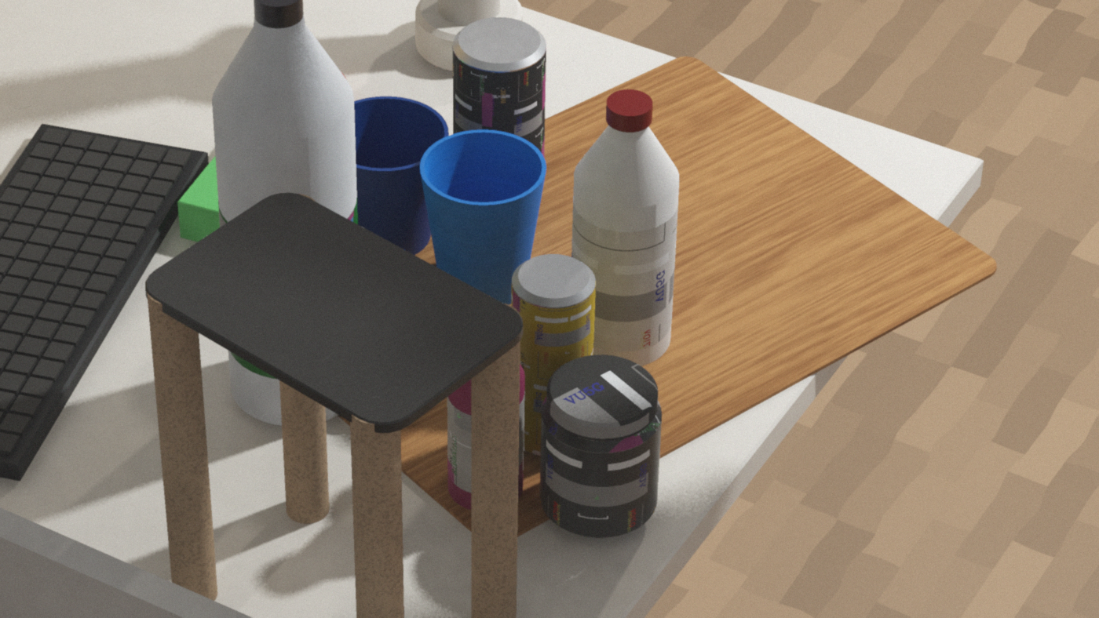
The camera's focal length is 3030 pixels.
the spot at pixel (417, 570) / the jar at (600, 446) distance: 0.14 metres
point-to-point distance the cup at (483, 205)–the spot at pixel (637, 346): 0.14 metres
farther item, the jar at (600, 446) vs the spot at pixel (856, 358): The spot at pixel (856, 358)
3D dist the can at (500, 79) to the bottle at (628, 230): 0.20 metres
distance camera to the bottle at (628, 230): 1.97 metres
the can at (500, 79) observed depth: 2.12 metres
